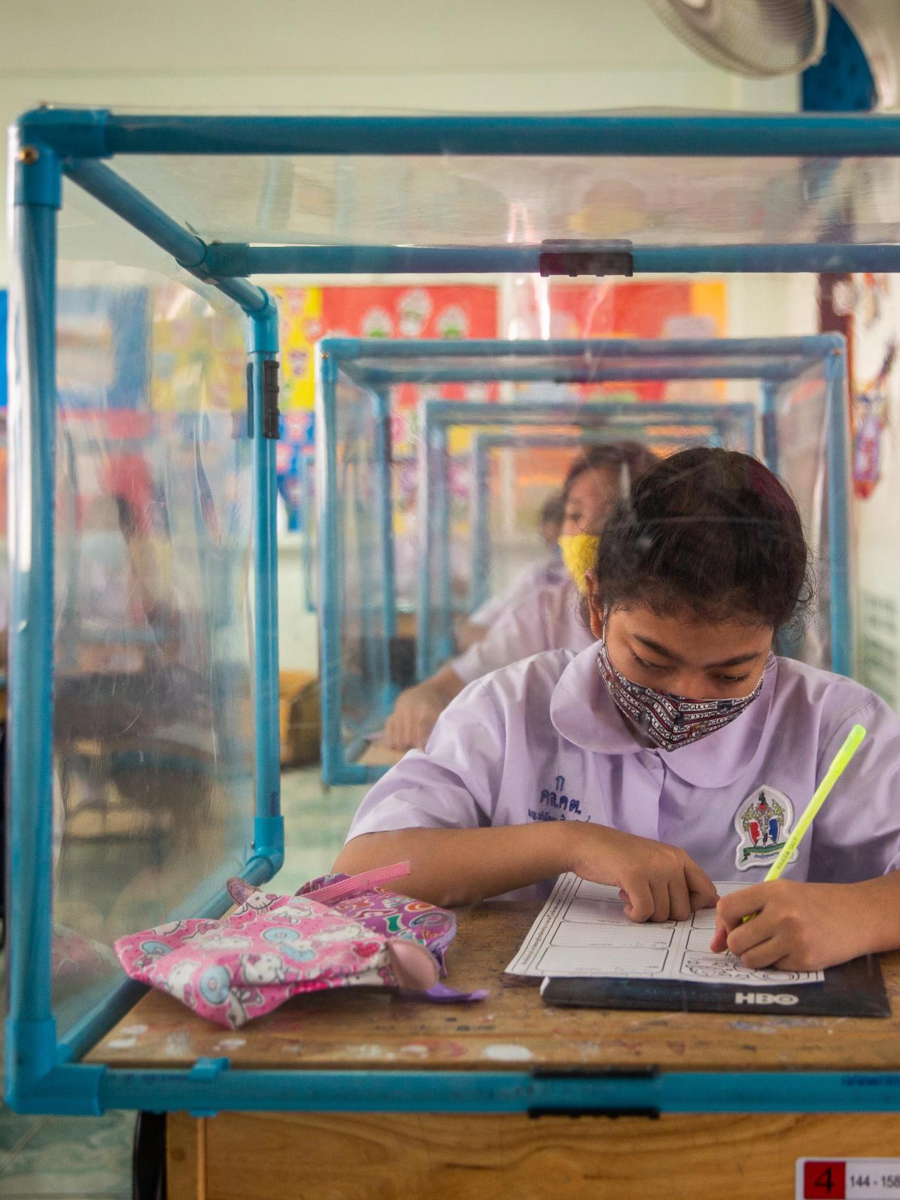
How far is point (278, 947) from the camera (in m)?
0.845
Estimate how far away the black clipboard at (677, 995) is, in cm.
82.8
